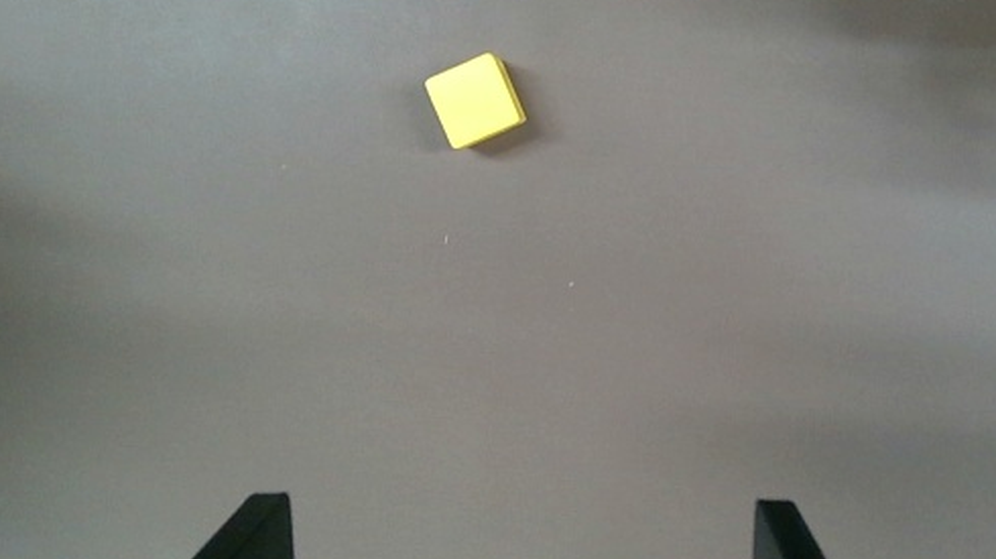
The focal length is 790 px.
the block offset from the gripper tips along pointing direction	368 millimetres
in-plane offset from the gripper's centerline to the block	55 millimetres to the left / 103 millimetres up
